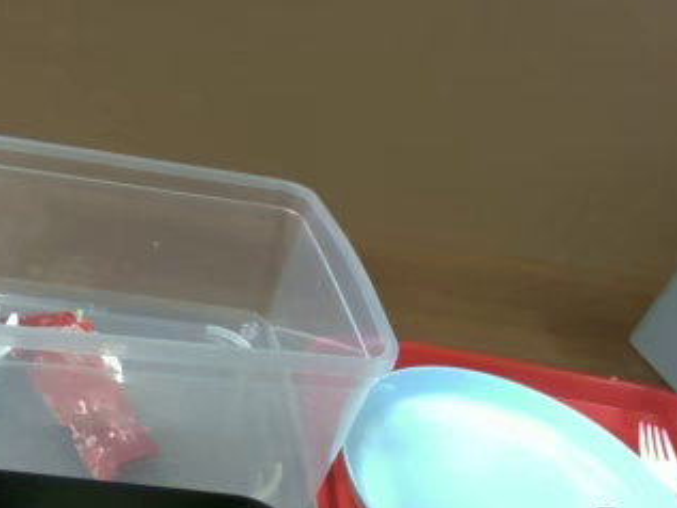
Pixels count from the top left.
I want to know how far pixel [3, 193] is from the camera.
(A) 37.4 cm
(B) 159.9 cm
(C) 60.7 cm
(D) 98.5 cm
(A) 37.4 cm
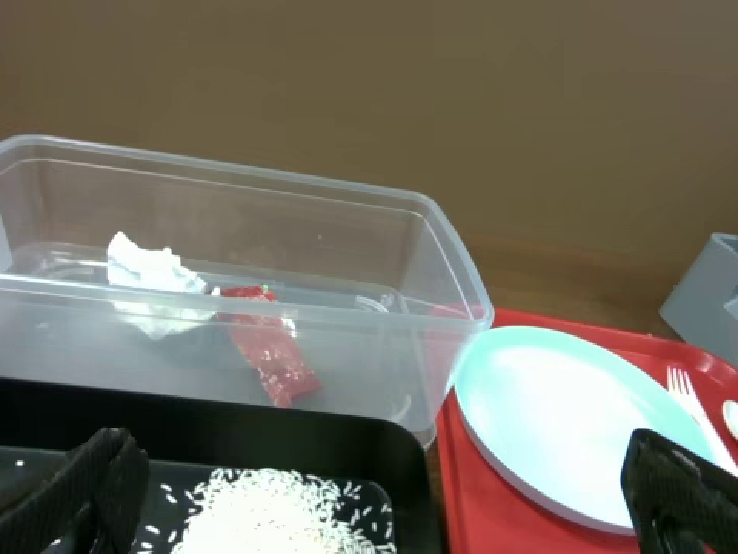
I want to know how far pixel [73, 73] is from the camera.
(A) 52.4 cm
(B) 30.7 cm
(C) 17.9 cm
(A) 52.4 cm
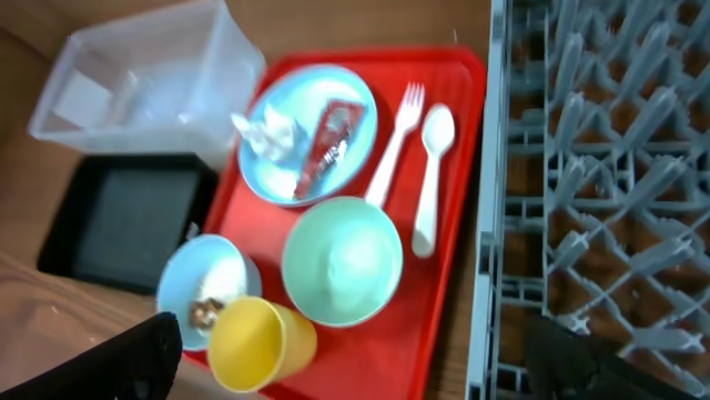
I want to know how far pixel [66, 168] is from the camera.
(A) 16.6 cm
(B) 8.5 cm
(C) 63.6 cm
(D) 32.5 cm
(C) 63.6 cm
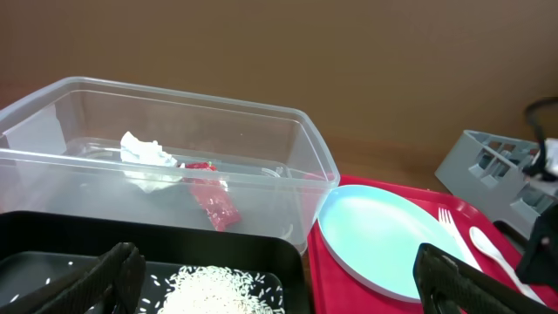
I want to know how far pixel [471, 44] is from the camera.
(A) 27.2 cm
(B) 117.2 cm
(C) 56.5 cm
(C) 56.5 cm
